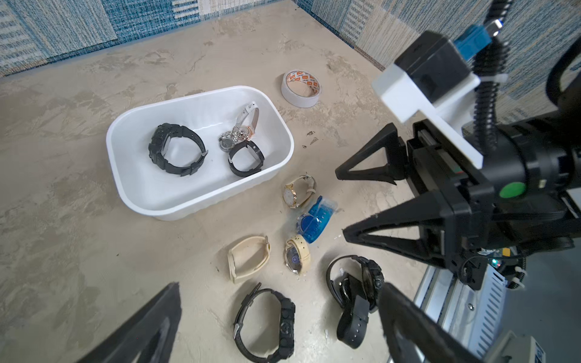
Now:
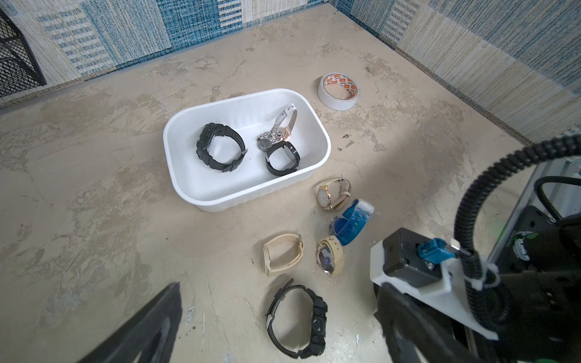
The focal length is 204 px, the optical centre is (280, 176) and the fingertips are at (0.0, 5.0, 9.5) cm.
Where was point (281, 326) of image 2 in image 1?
[250, 333]
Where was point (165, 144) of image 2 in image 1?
[109, 149]
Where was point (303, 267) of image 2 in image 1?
[270, 269]
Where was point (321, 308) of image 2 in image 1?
[289, 309]
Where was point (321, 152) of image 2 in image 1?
[285, 150]
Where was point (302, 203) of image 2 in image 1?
[268, 203]
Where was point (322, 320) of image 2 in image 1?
[290, 322]
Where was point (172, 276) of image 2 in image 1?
[126, 296]
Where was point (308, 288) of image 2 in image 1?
[276, 291]
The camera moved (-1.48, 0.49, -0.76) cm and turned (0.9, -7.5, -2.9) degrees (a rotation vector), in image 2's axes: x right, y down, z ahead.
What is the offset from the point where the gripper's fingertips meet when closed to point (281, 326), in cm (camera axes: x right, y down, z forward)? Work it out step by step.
Same point in image 1: (250, 333)
Lens distortion: small
Corrected for the turn = (250, 333) rotated by (-0.9, 7.5, 2.9) degrees = (269, 335)
Parallax in x = 269 - 281 = -12 px
Pixels from centre = 269 - 280 = -11 px
Depth = (focal length * move right - pixels from centre * move ahead) / parallax = (204 * (-1.48) - (-11) * (-0.76)) / (-12) = (-301.92 - 8.36) / (-12) = -310.28 / (-12) = 25.9 cm
Right of the camera ≈ 0.1 cm
Down from the camera ≈ 18.0 cm
From the fingertips = (right, down, depth) - fingertips = (0.1, 18.0, 25.9) - (0.0, 5.0, 9.5) = (0.1, 13.0, 16.4) cm
If I closed now, would that point be between the fingertips? no
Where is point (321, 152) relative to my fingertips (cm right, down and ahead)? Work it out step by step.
Same point in image 1: (285, 150)
Lens distortion: small
Corrected for the turn = (285, 150) rotated by (-0.9, 7.5, 2.9) degrees = (313, 154)
Parallax in x = 313 - 321 = -8 px, too small to triangulate
Depth ≈ 34.1 cm
Right of the camera ≈ 6.8 cm
Down from the camera ≈ -3.7 cm
From the fingertips = (right, down, depth) - fingertips = (6.8, -3.7, 34.1) - (0.0, 5.0, 9.5) = (6.8, -8.7, 24.6) cm
If I closed now, would that point be between the fingertips? no
